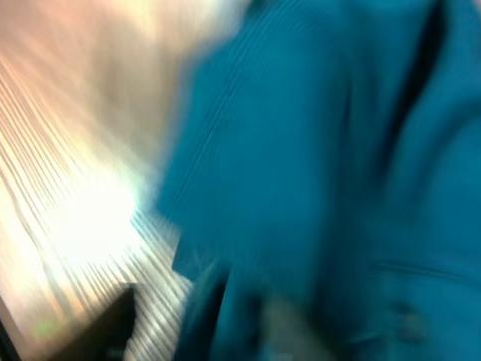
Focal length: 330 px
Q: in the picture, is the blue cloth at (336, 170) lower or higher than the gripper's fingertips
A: In the picture, the blue cloth at (336, 170) appears higher than the gripper's fingertips.
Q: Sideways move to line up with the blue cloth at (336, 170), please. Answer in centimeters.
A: 7.9 cm to the right to line up with the blue cloth at (336, 170).
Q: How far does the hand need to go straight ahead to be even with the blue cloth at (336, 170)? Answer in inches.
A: 4.2 in from the fingertips.
